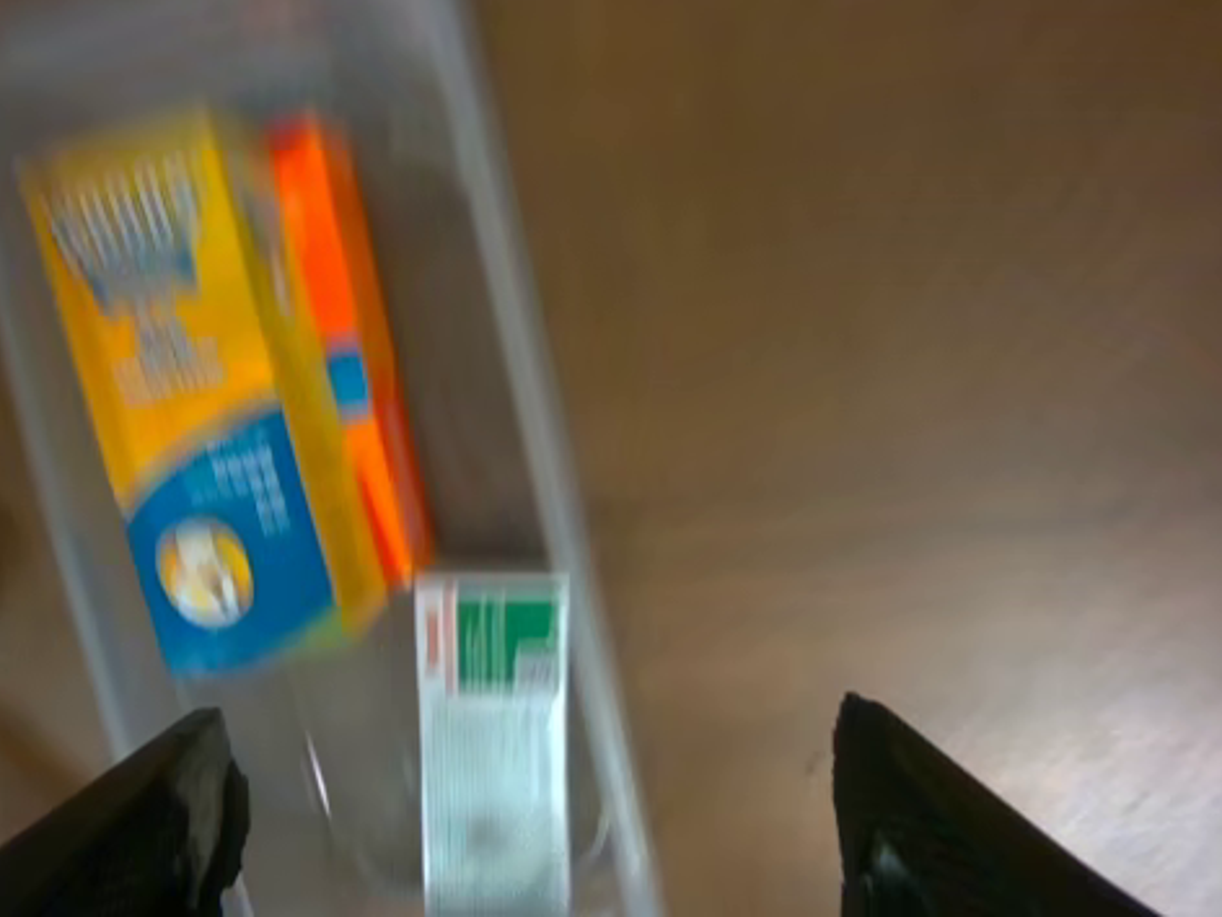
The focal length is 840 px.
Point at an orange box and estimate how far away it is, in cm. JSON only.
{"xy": [327, 231], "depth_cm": 26.3}
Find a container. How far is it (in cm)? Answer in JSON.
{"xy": [60, 63], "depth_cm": 31.7}
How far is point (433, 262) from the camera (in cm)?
30.3
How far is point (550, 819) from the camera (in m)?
0.291
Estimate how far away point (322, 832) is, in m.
0.330
